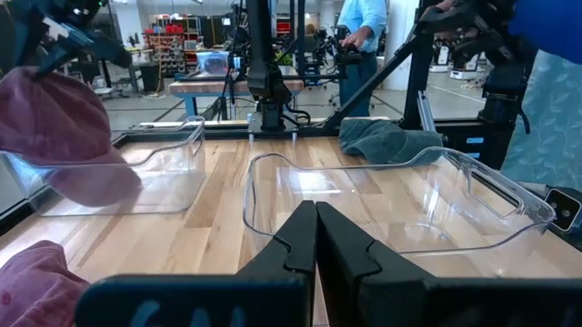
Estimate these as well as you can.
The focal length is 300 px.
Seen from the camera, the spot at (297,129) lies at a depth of 75.3 centimetres.
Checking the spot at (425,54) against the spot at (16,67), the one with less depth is the spot at (16,67).
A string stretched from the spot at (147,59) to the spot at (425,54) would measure 415.6 centimetres.
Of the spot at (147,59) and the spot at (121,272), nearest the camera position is the spot at (121,272).
